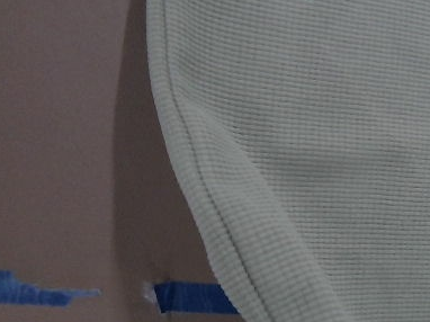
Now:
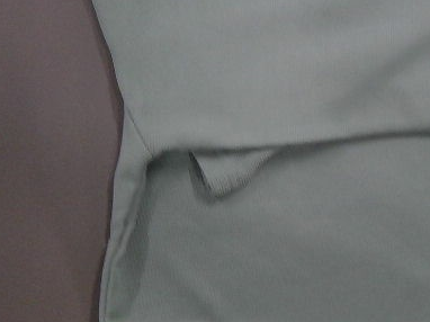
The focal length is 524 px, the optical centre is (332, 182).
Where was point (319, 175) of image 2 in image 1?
out of view
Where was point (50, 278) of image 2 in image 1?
out of view
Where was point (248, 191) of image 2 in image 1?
out of view
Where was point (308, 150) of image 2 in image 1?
out of view
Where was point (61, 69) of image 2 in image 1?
out of view
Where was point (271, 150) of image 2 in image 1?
out of view
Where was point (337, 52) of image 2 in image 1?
out of view
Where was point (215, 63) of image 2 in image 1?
out of view
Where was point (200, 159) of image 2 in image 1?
out of view
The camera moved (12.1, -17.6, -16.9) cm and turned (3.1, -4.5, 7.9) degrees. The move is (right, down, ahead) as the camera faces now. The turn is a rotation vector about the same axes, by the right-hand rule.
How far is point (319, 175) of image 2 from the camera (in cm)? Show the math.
Match in image 1: out of view, so can't triangulate
Depth by eye ~ 40.8 cm
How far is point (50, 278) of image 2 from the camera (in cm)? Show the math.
Match in image 1: out of view, so can't triangulate
Depth by eye ~ 34.9 cm
